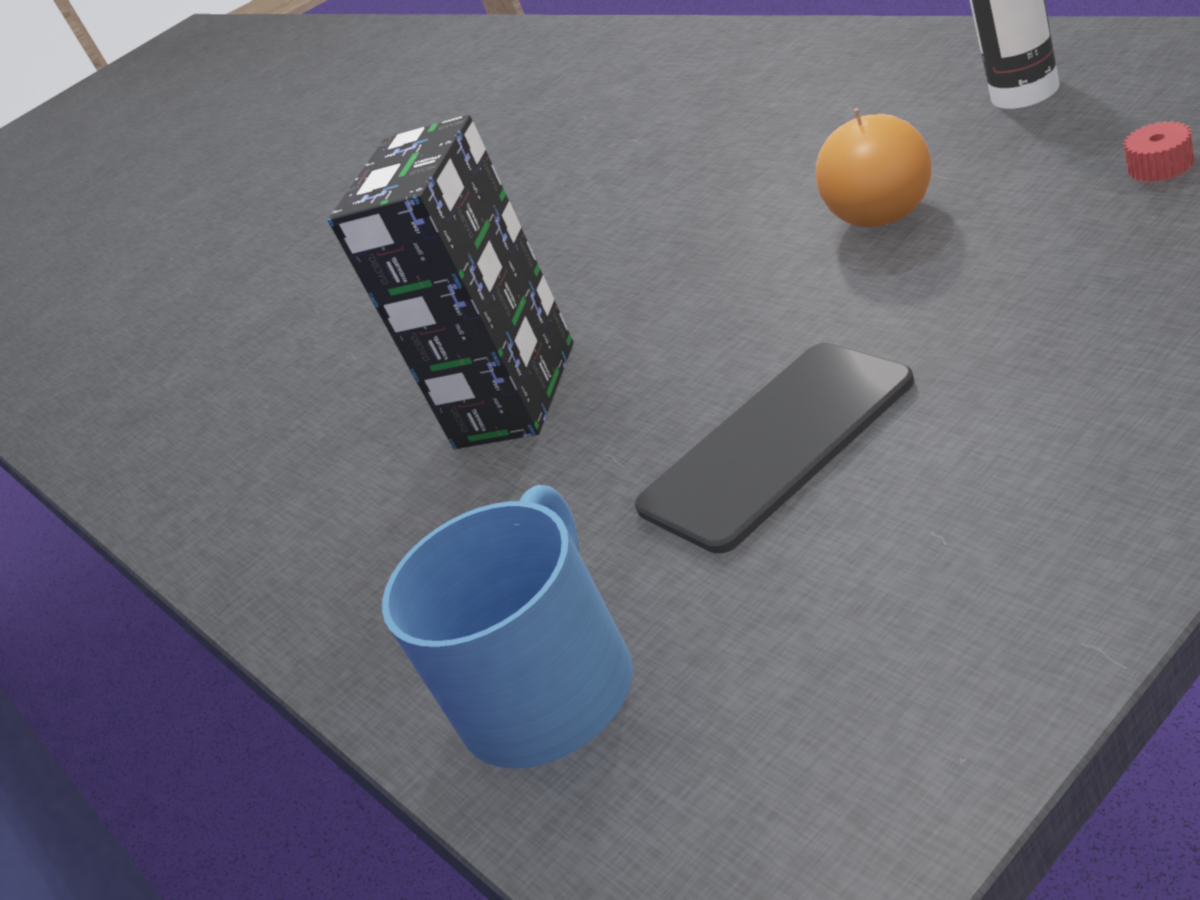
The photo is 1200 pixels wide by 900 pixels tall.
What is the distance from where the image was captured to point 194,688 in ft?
6.011

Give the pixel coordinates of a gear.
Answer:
[1159, 151]

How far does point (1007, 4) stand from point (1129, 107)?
3.99 inches

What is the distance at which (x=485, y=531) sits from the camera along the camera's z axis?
0.609 meters

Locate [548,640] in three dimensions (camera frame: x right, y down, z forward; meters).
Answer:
(-0.021, 0.079, 0.547)

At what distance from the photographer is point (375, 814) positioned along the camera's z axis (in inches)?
59.65

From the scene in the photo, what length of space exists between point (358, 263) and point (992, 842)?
450 millimetres

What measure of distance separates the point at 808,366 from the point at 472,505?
0.205 m

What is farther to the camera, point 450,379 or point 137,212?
point 137,212

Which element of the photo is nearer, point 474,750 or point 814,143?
point 474,750

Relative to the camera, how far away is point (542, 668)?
1.806 ft

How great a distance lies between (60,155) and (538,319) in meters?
1.198

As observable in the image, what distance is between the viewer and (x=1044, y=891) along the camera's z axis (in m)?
1.147

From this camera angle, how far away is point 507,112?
4.081 feet

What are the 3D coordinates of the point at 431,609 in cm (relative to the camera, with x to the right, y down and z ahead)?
(-7.8, 7.4, 60.8)

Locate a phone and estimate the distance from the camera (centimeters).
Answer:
(772, 446), 68.1 centimeters

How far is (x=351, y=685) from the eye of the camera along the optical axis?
66.8cm

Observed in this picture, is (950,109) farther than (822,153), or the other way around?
(950,109)

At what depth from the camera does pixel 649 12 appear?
11.091ft
